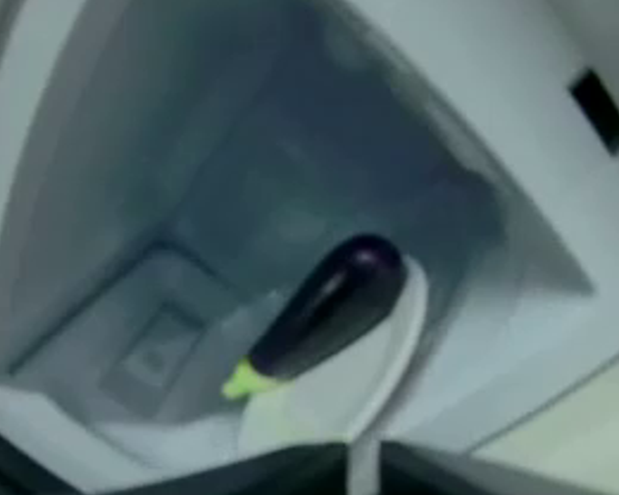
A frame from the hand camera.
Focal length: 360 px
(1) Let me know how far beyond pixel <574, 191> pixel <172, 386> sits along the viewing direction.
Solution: 23.0 centimeters
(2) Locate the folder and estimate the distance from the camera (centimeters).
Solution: not found
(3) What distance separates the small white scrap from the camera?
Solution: not visible
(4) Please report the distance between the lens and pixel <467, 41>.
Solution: 7.5 centimeters
